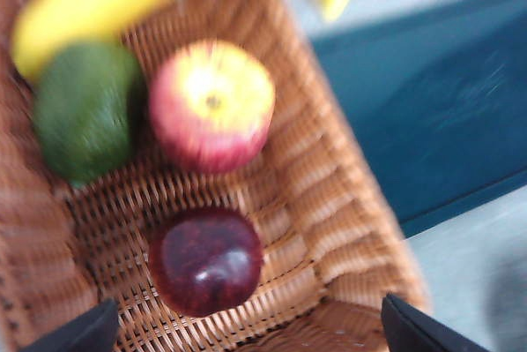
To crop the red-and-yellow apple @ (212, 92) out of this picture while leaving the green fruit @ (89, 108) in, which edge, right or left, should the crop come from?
right
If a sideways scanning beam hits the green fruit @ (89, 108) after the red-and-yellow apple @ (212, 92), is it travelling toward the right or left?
left
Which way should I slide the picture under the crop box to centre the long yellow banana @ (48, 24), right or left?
right
